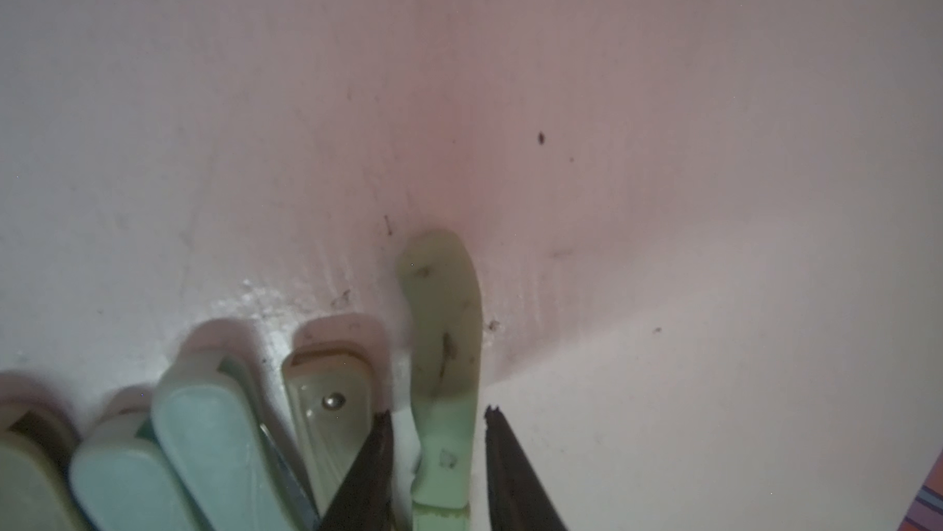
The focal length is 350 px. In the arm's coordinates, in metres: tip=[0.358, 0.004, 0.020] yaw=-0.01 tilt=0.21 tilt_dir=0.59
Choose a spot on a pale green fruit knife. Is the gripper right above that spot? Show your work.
Pale green fruit knife: pixel (438, 277)
Going straight down, the gripper lands at: (450, 431)
Gap right in the image ≈ -0.003 m
Gap up in the image ≈ 0.042 m
Image right, in the arm's axes = (cos(yaw), sin(yaw)) = (cos(-0.01), sin(-0.01)) = (1.000, -0.010)
Image up, in the arm's axes = (-sin(yaw), cos(yaw)) = (0.010, 1.000)
Move = gap right · image right + gap up · image up = -0.003 · (1.000, -0.010) + 0.042 · (0.010, 1.000) = (-0.003, 0.042) m
Goal = tip + move = (0.358, 0.004) + (-0.003, 0.042) = (0.355, 0.046) m
Distance to move = √((-0.003)² + 0.042²) = 0.042 m
Lined up (within 0.02 m)? 0.042 ≥ 0.02, so no
